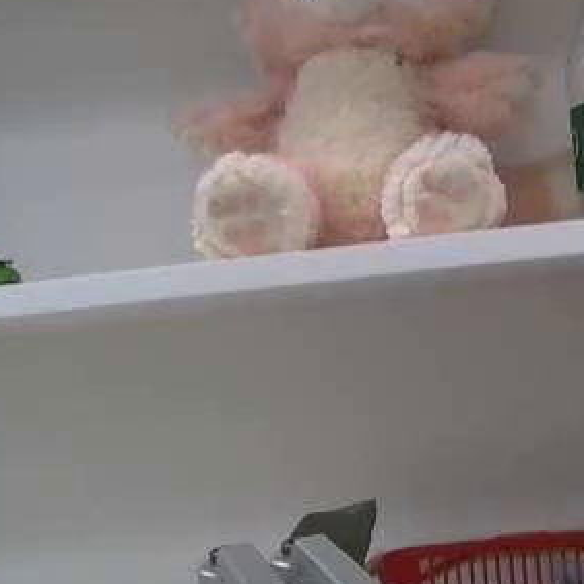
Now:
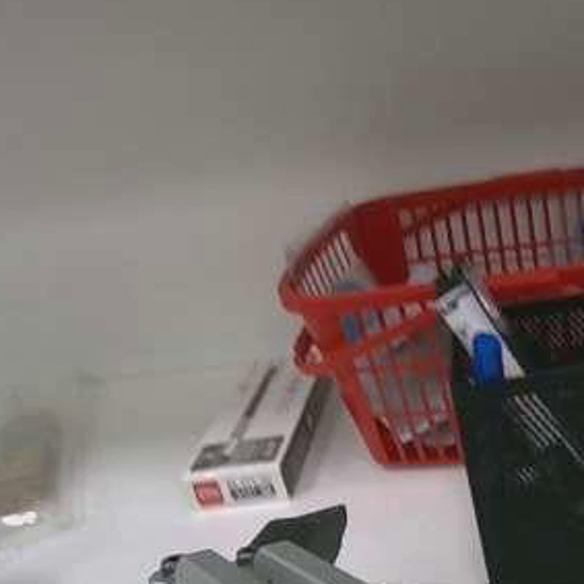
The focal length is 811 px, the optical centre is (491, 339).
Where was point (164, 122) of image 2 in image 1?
[241, 479]
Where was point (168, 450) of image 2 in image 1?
out of view
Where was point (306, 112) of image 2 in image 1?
[355, 478]
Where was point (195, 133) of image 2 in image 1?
[264, 488]
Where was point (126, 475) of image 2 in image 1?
out of view
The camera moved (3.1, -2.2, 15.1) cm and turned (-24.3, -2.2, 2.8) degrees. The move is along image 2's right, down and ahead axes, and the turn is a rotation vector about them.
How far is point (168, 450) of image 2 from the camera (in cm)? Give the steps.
In image 1: out of view, so can't triangulate
Estimated depth: about 51.7 cm
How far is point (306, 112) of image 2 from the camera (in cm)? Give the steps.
In image 1: (355, 478)
Lens distortion: small
With the camera's turn undone = (355, 478) rotated by (24.3, 2.2, -2.8) degrees = (384, 134)
Parallax in x = 384 - 306 = 78 px
Pixels from centre = 384 - 491 = -107 px
Depth = (focal length * move right - pixels from centre * move ahead) / parallax = (811 * 3.1 - (-107) * 15.1) / 78 = (2514.1 - (-1615.7)) / 78 = 4129.8 / 78 = 52.9 cm
